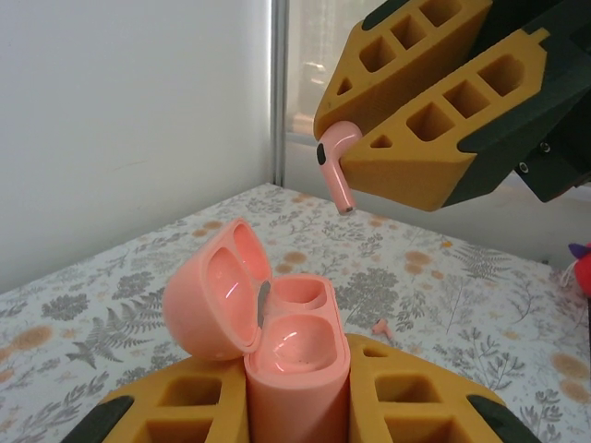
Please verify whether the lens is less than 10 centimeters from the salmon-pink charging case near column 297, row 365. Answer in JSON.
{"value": true}
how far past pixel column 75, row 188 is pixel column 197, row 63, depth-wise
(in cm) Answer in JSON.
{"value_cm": 12.2}
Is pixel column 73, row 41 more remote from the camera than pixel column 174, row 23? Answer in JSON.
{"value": false}
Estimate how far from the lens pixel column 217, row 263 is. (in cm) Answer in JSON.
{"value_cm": 8.3}
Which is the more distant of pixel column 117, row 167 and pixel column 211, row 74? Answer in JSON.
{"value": "pixel column 211, row 74"}
